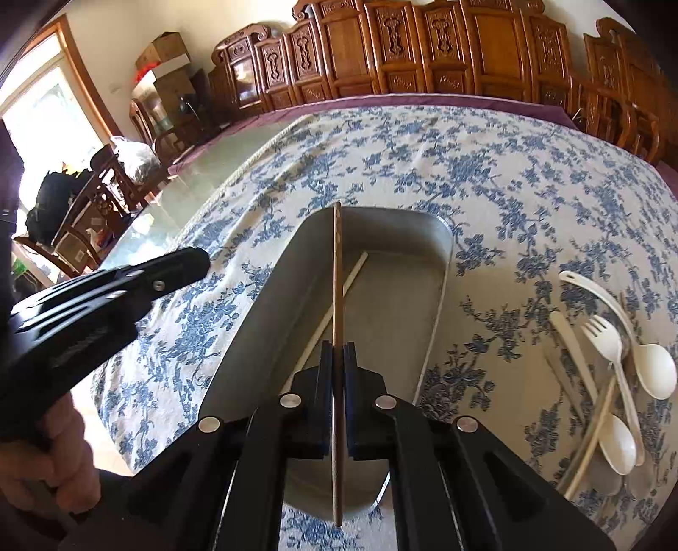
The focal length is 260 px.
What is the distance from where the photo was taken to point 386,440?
2.60 inches

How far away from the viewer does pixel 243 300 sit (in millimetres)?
257

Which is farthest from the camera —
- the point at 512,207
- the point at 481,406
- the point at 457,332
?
the point at 512,207

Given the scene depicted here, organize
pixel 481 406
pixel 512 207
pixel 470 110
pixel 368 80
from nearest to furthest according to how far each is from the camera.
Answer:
pixel 481 406 → pixel 512 207 → pixel 470 110 → pixel 368 80

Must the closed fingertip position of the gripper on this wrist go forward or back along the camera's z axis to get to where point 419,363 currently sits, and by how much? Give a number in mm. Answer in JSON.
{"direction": "forward", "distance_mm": 46}

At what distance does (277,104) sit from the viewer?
4.063 ft

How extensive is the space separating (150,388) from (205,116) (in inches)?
71.23

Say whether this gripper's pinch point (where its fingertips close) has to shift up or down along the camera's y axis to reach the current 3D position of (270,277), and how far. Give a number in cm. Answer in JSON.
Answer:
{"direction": "up", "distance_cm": 4.3}

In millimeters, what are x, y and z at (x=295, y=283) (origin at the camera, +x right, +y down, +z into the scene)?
(-35, -2, 215)

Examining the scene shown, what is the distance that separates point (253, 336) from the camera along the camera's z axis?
0.18 m

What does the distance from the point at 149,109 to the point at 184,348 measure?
1935mm

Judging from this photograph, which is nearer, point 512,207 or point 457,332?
point 457,332

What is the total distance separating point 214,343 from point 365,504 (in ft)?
0.65

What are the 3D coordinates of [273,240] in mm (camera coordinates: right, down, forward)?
(-77, -54, 302)

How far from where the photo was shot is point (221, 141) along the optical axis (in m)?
0.73

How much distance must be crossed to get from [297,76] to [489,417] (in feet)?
5.17

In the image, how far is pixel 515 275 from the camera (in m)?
0.19

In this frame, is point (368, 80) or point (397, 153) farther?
point (368, 80)

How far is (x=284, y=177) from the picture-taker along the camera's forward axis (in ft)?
1.26

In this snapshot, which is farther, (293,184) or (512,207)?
(293,184)

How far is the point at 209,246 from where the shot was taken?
34.1 cm

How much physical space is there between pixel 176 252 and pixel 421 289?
0.595 feet

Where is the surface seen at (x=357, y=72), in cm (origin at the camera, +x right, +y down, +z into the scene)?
(9.7, -103.2, 94.4)

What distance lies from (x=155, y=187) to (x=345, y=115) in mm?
1467

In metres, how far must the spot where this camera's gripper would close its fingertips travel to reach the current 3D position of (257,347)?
0.08

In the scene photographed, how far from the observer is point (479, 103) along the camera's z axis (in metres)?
0.69

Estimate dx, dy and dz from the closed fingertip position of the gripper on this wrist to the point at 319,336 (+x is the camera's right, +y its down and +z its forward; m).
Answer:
(-0.016, 0.005, 0.081)
